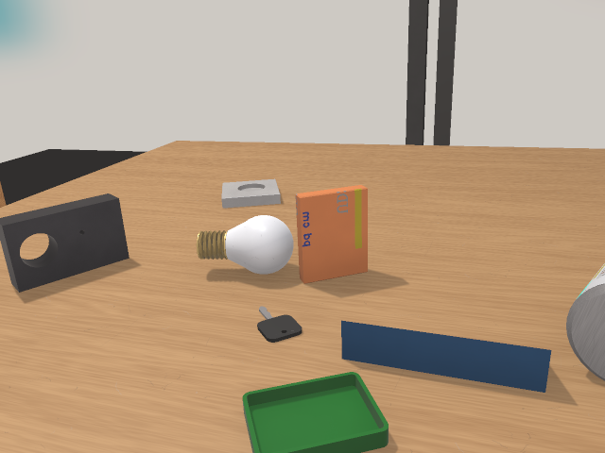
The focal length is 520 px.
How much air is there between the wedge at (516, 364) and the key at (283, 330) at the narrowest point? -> 1.4 inches
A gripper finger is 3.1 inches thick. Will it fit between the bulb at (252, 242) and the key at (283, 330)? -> no
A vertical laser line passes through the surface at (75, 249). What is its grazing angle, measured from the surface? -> 0°
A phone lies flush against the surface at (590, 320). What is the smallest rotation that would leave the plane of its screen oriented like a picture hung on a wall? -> 0°
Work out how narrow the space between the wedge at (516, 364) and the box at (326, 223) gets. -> 3.1 inches
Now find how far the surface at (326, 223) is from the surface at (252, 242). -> 2.5 inches
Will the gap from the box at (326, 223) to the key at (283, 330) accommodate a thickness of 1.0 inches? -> yes
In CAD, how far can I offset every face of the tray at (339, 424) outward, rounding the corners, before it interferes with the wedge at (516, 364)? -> 1.0 inches
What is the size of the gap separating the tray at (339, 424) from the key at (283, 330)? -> 2.4 inches
